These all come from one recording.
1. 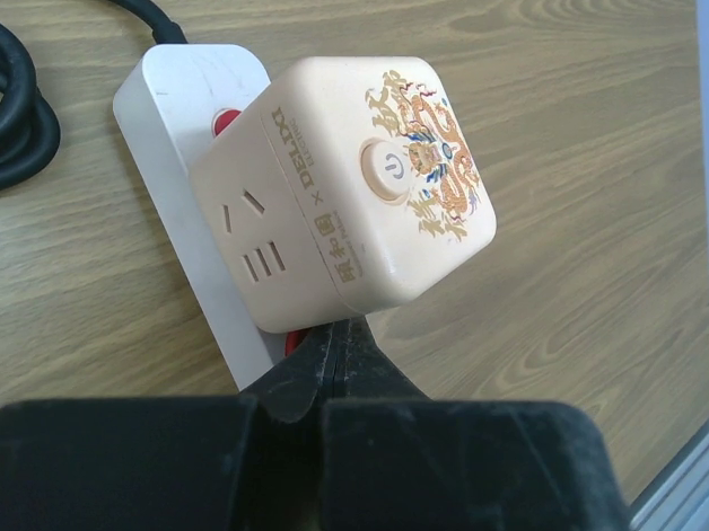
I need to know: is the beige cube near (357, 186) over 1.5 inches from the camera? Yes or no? yes
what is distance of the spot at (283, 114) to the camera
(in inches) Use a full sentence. The camera's distance to the spot at (283, 114) comes out to 3.4 inches.
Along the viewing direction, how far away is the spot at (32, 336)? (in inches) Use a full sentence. Seen from the camera, the spot at (32, 336) lies at a depth of 5.8 inches.
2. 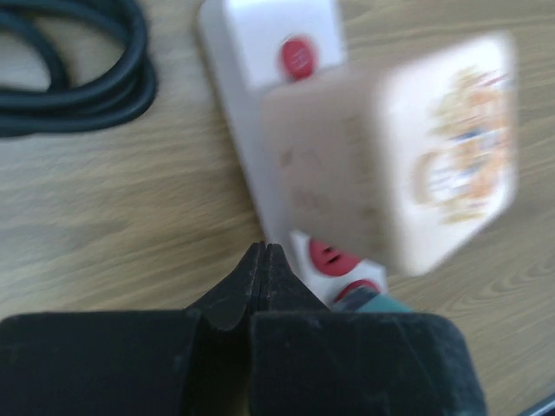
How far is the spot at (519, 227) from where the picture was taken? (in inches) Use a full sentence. From where the picture was taken, the spot at (519, 227) is about 10.4 inches away.
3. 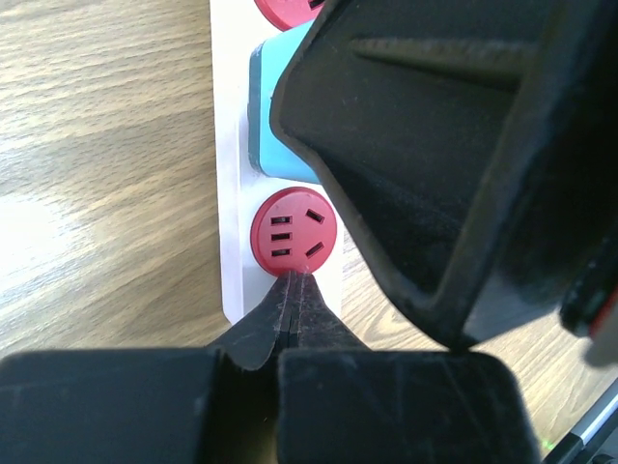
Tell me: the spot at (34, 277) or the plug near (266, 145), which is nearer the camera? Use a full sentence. Of the spot at (34, 277) and the plug near (266, 145), nearest the camera position is the plug near (266, 145).
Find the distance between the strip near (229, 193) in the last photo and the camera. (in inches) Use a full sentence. The picture puts the strip near (229, 193) in the last photo at a depth of 5.5 inches.
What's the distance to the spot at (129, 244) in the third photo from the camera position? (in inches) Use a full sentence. Seen from the camera, the spot at (129, 244) in the third photo lies at a depth of 5.7 inches.
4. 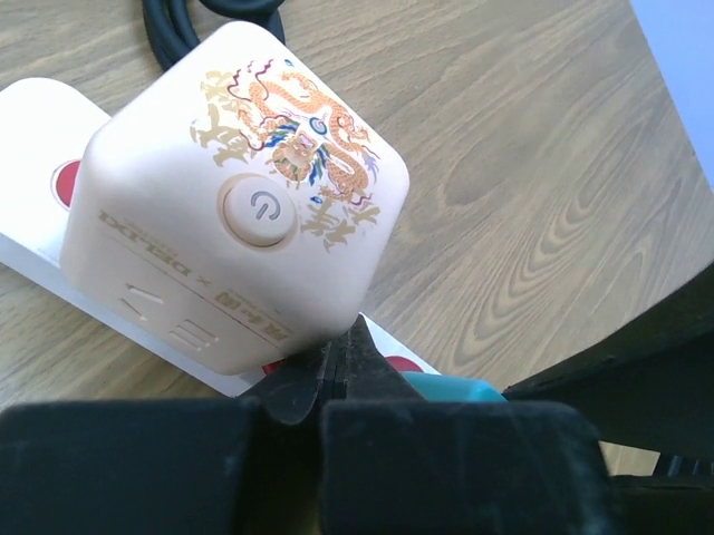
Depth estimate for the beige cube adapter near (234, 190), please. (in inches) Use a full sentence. The distance from the camera to the beige cube adapter near (234, 190) is 3.0 inches.
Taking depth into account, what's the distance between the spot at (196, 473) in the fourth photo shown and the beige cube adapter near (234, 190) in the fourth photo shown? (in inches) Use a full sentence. Going straight from the spot at (196, 473) in the fourth photo shown to the beige cube adapter near (234, 190) in the fourth photo shown covers 2.1 inches.
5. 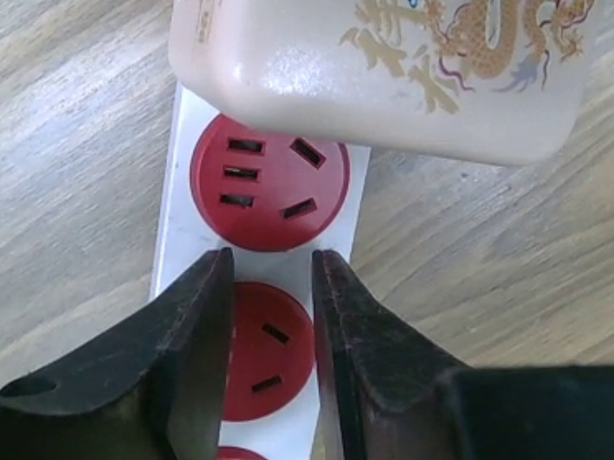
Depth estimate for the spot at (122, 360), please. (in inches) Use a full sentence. From the viewpoint of this photo, the spot at (122, 360) is 3.3 inches away.
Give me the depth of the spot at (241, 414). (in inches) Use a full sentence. The estimated depth of the spot at (241, 414) from the camera is 6.6 inches.
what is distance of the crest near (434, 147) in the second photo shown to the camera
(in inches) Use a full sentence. The distance from the camera to the crest near (434, 147) in the second photo shown is 3.4 inches.
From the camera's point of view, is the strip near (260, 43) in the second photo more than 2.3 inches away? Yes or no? yes
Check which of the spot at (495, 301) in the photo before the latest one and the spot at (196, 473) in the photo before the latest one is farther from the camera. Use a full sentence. Given the spot at (495, 301) in the photo before the latest one and the spot at (196, 473) in the photo before the latest one, the farther one from the lens is the spot at (495, 301) in the photo before the latest one.
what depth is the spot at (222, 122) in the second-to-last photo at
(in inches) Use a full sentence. The spot at (222, 122) in the second-to-last photo lies at roughly 3.1 inches from the camera.
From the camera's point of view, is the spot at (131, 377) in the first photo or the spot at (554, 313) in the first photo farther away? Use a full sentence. From the camera's viewpoint, the farther of the spot at (554, 313) in the first photo and the spot at (131, 377) in the first photo is the spot at (554, 313) in the first photo.
